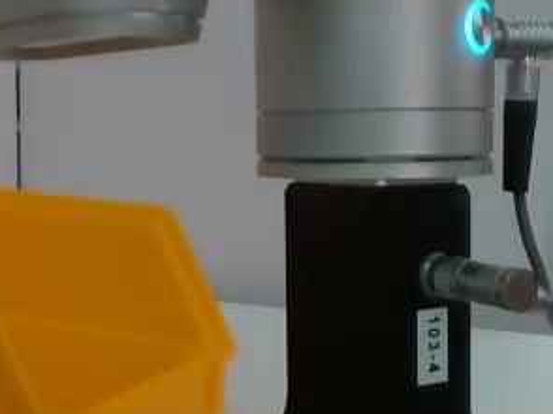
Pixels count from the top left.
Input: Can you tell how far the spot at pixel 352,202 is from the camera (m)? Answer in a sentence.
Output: The distance between the lens and the spot at pixel 352,202 is 0.228 meters.
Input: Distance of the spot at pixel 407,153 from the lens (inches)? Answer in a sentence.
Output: From the lens, the spot at pixel 407,153 is about 8.7 inches away.
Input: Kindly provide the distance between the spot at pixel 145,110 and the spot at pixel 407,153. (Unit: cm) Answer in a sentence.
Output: The vector from the spot at pixel 145,110 to the spot at pixel 407,153 has a length of 65.1 centimeters.
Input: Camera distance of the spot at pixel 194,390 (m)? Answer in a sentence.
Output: In this image, the depth of the spot at pixel 194,390 is roughly 0.477 meters.
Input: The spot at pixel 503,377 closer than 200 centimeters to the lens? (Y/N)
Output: Y.
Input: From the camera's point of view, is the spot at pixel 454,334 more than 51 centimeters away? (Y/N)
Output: N.
